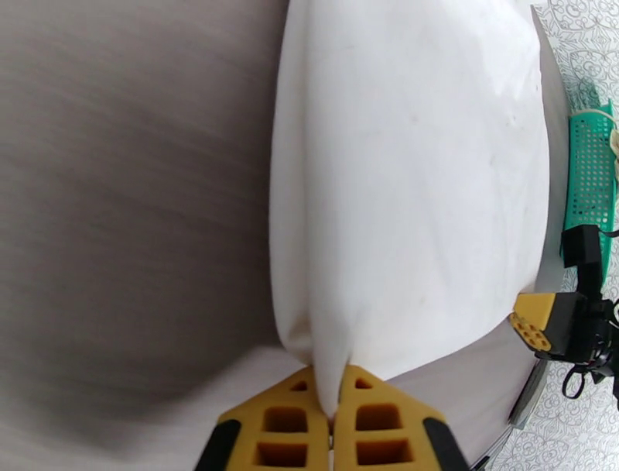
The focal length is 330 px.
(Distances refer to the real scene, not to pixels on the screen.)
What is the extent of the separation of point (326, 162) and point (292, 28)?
47 mm

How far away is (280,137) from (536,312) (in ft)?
0.86

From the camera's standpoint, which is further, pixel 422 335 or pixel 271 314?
pixel 422 335

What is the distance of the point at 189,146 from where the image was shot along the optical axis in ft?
0.26

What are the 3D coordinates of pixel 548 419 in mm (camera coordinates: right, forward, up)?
(564, 521, -464)

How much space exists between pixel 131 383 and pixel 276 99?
9.7cm

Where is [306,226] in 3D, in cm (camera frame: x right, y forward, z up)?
(-0.3, 9.6, 0.1)

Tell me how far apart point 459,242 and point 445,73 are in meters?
0.09

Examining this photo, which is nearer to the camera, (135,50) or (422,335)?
(135,50)

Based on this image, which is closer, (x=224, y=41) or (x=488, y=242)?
(x=224, y=41)

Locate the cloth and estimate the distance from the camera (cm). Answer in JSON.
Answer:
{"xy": [410, 178], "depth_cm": 13.3}

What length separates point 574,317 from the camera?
22.1 centimetres

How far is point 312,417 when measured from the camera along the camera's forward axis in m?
0.06

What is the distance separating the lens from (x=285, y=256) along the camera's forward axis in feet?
0.32

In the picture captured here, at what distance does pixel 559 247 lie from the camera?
0.46m

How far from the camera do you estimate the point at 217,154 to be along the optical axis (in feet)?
0.28

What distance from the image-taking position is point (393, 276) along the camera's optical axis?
133 millimetres

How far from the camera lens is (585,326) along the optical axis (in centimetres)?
21.0
